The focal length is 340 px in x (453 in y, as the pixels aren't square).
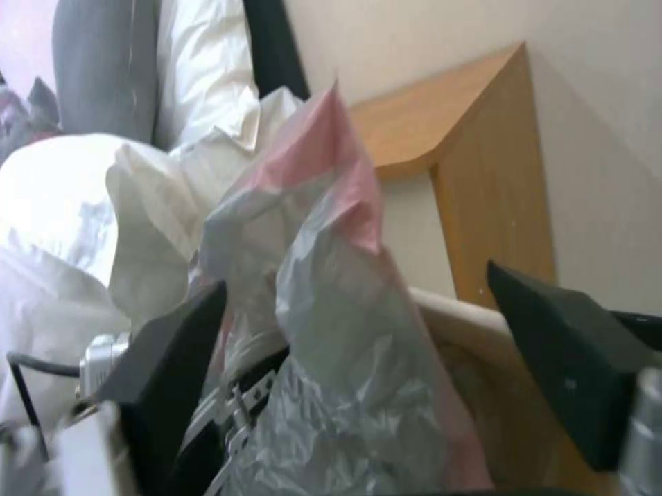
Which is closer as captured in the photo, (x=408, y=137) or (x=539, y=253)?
(x=408, y=137)

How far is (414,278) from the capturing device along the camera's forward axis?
1.373 ft

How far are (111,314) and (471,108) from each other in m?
0.525

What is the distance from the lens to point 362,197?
0.441 ft

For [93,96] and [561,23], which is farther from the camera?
[93,96]

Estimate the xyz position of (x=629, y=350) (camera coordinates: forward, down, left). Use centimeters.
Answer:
(7.8, 1.8, -7.0)

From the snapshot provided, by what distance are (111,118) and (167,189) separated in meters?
0.305

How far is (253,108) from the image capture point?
696mm

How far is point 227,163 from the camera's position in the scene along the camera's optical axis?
0.671m

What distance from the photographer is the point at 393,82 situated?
0.694 m

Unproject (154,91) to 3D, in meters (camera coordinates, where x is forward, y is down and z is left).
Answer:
(0.719, -0.251, 0.378)

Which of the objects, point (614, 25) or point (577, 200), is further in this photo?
point (577, 200)

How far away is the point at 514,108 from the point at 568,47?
113mm

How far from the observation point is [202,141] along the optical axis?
647 millimetres

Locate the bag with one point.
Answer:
[344,346]

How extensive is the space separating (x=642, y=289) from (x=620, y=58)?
29.6 centimetres

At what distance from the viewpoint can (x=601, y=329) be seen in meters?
0.084

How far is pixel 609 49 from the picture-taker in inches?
18.40
